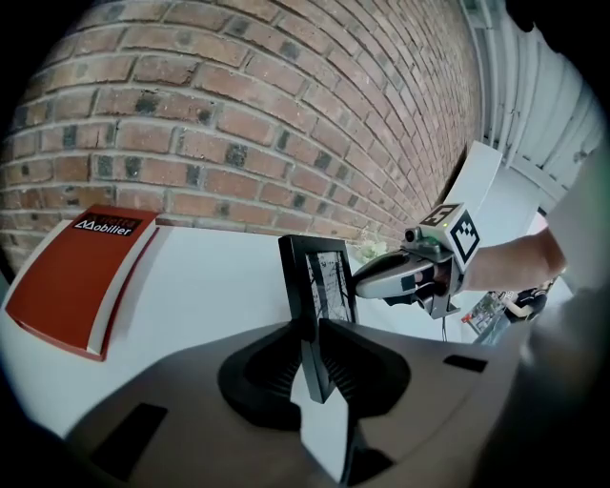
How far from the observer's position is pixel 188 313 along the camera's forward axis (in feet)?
0.466

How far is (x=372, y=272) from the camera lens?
0.202 m

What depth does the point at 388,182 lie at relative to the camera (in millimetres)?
500

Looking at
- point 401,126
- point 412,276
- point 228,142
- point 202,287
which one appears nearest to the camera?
point 412,276

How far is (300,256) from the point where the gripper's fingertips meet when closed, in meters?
0.046

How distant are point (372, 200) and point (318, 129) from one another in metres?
0.346

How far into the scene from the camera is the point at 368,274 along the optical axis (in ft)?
0.653

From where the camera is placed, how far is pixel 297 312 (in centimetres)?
11.0

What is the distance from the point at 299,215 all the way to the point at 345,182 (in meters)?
0.172

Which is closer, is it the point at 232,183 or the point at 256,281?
the point at 256,281

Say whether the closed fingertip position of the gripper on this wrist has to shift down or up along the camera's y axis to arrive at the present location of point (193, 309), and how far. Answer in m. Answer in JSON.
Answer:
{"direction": "down", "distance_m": 0.030}

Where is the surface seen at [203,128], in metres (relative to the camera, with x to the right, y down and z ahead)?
(-0.180, -0.205, 0.176)

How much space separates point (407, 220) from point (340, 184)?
686 millimetres

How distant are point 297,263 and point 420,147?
0.758 m

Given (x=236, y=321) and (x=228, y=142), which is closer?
(x=236, y=321)

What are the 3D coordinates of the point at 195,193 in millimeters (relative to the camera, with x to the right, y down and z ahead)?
(-222, -103, 238)

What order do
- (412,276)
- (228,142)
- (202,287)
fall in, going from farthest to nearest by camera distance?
(228,142) > (202,287) > (412,276)

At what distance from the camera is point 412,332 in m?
0.294

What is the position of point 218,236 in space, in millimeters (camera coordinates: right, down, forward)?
(-194, -19, 288)

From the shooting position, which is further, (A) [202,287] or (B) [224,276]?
(B) [224,276]

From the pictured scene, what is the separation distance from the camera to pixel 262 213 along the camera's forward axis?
342mm

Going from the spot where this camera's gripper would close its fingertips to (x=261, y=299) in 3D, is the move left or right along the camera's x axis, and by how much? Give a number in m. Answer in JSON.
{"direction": "left", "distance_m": 0.080}

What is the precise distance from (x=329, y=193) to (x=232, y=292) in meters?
0.352

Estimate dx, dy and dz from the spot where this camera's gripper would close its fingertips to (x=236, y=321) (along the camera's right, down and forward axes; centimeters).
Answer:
(-10.1, 4.9, 5.8)

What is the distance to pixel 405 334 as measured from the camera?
0.279 meters

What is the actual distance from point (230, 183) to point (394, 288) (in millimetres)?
338

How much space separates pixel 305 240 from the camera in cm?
12.1
